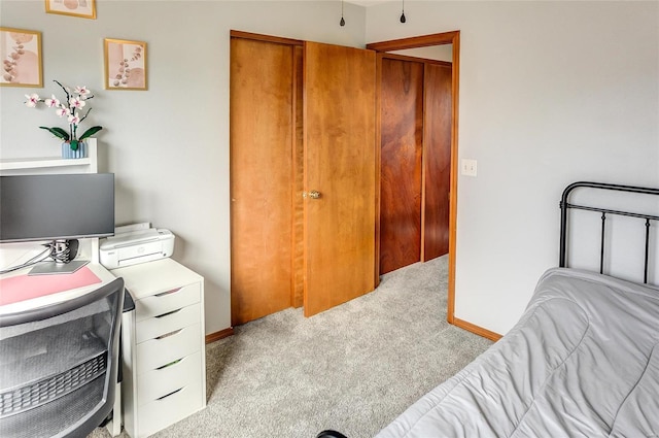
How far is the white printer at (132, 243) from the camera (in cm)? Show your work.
Endpoints: (99, 251), (175, 236)
True span ≈ 39.4 cm
Apparent span = √((175 - 99)² + (251 - 236)²) = 77 px
Focal length ≈ 450 px
Depth = focal length · true span / apparent span = 450 · 39.4 / 77 = 230.3 cm
